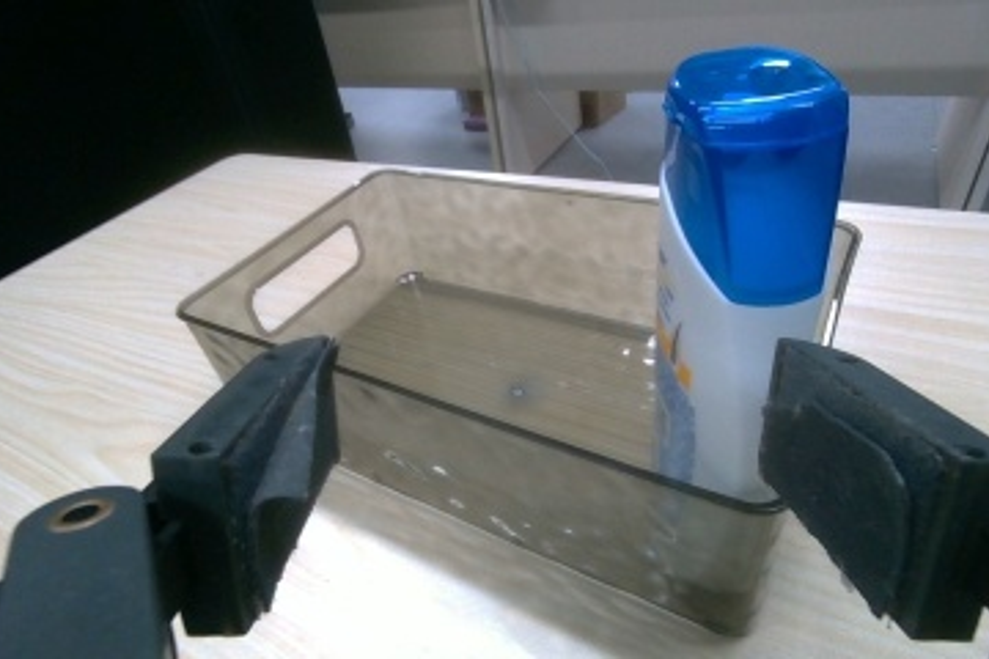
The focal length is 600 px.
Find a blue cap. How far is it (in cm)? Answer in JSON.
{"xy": [754, 102], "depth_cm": 11.5}
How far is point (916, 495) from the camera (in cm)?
6.7
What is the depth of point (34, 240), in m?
0.962
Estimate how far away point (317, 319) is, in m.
0.349
